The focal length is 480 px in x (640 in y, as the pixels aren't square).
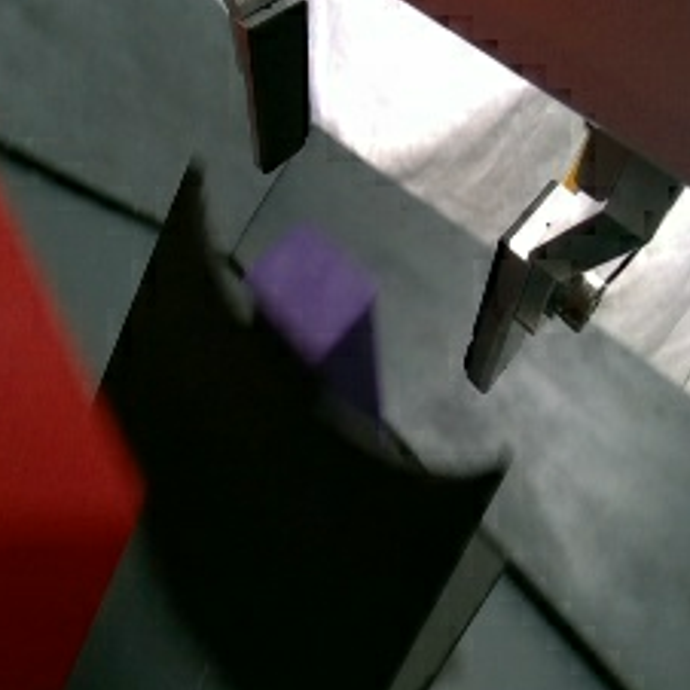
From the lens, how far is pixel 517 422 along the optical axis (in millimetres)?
357

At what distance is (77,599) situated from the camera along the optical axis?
0.207ft

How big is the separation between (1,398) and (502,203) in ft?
1.861

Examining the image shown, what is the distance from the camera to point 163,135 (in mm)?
400

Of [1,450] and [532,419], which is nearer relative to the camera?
[1,450]

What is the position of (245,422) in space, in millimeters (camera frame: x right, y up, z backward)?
(-27, -16, -129)

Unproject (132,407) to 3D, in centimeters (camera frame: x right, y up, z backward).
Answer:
(-6.8, -1.5, -15.3)

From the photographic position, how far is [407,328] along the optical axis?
0.407m

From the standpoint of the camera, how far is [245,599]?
12.3 centimetres

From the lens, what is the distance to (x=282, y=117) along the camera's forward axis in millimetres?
134

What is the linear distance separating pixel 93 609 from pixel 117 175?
34.7 centimetres

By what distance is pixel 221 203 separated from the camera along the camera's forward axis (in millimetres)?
453

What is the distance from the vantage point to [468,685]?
0.185m

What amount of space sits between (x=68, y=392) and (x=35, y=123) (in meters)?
0.310

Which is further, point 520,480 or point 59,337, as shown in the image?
point 520,480

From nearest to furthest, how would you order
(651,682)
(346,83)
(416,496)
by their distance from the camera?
(416,496) < (651,682) < (346,83)

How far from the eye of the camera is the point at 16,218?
245mm

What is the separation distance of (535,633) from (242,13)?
10.55 inches

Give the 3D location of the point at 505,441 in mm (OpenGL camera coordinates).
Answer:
(116, -52, -348)

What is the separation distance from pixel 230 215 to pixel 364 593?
15.61 inches

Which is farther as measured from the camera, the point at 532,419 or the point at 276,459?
the point at 532,419

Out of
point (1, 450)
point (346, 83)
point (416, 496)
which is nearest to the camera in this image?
point (1, 450)

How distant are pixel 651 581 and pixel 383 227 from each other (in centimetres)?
31.3
